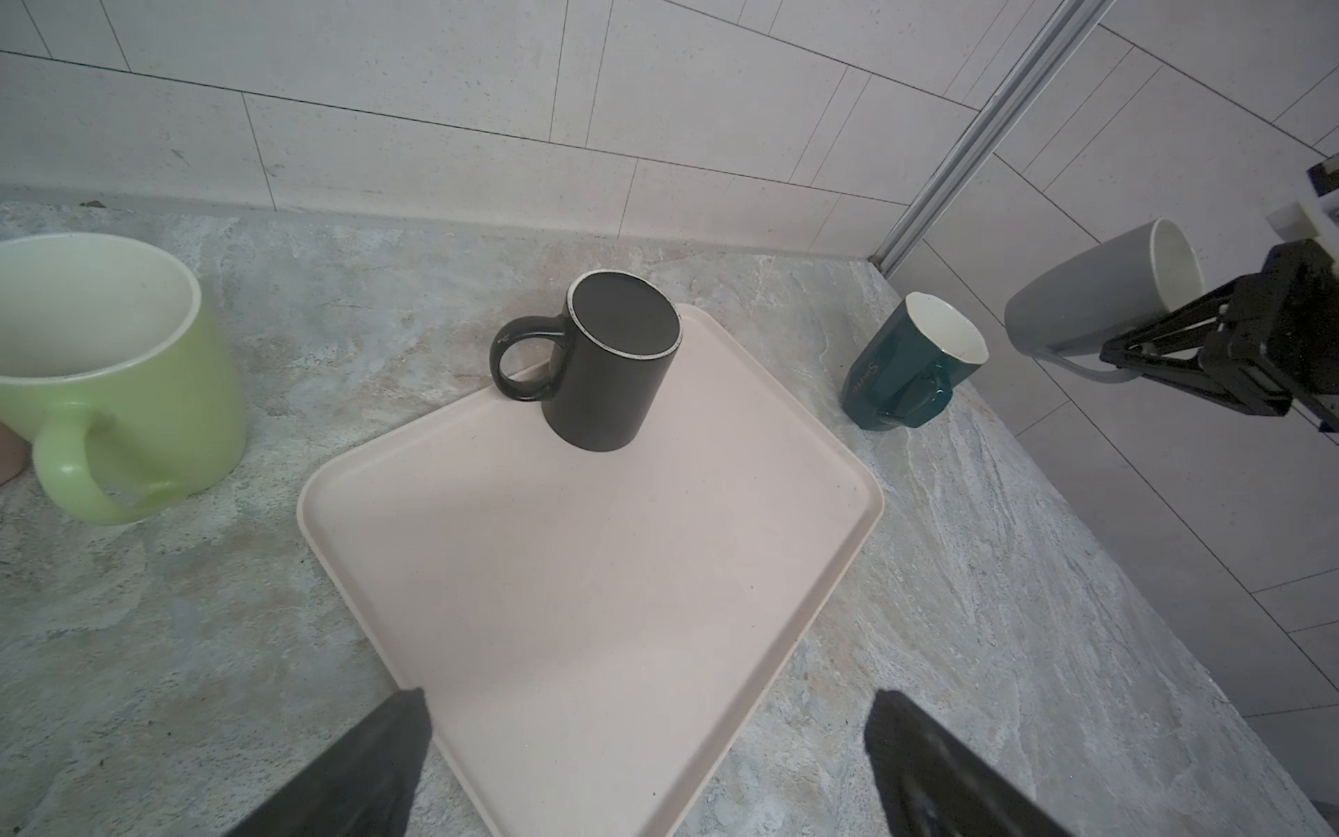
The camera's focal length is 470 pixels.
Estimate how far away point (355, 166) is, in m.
0.412
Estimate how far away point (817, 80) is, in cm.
50.3
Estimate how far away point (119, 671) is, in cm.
21.2
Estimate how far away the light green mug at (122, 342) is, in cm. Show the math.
Actual size ≈ 12.0 cm
Edge pixels: (122, 238), (122, 522)
Apparent size = 522 - 238 = 284 px
Depth = focal length × actual size / apparent size = 470 × 12.0 / 284 = 19.9 cm
